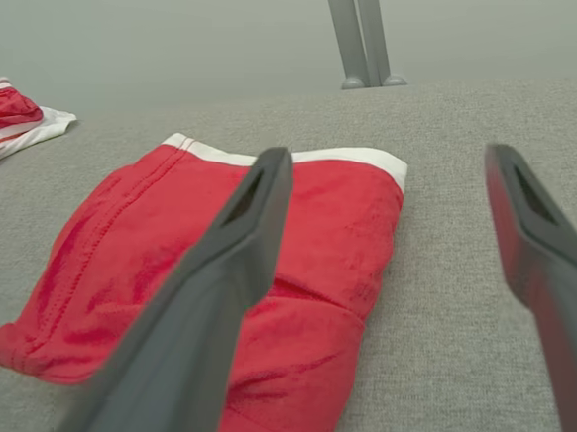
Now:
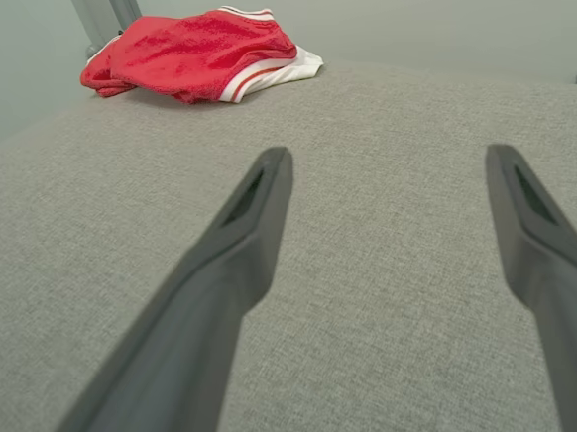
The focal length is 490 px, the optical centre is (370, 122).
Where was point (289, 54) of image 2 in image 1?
[33, 116]
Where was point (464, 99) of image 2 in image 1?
[202, 122]
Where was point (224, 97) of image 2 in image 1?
out of view
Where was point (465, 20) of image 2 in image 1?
[234, 57]
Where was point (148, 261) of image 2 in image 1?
out of view
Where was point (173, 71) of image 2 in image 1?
out of view
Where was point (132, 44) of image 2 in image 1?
out of view
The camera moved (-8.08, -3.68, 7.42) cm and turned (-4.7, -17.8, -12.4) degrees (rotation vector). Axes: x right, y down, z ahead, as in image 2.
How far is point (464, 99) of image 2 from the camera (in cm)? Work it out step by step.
In image 1: (202, 122)
Lens distortion: small
With the camera's turn undone = (202, 122) rotated by (4.7, 17.8, 12.4) degrees = (367, 64)
Shift in x = 367 - 464 = -97 px
Pixels from centre = 367 - 370 = -3 px
Depth = (focal length * move right - pixels from centre * move ahead) / shift = (490 * (-8.08) - (-3) * 7.42) / (-97) = (-3959.2 - (-22.26)) / (-97) = -3936.94 / (-97) = 40.6 cm
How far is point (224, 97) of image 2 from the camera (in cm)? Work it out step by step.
In image 1: out of view, so can't triangulate
Depth ~ 44.2 cm
